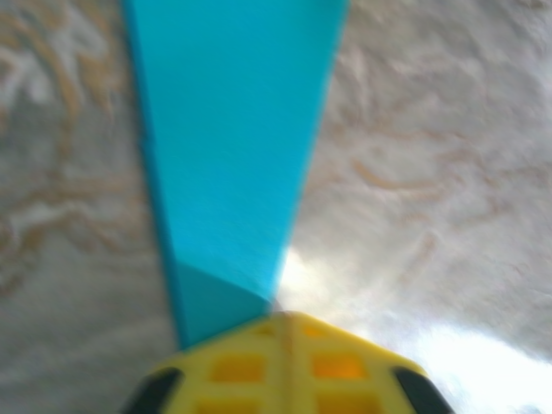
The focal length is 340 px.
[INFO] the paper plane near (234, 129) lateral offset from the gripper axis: 1.2 cm left.
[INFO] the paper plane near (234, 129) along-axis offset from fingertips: 0.7 cm.
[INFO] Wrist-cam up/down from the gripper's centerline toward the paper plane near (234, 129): Up.
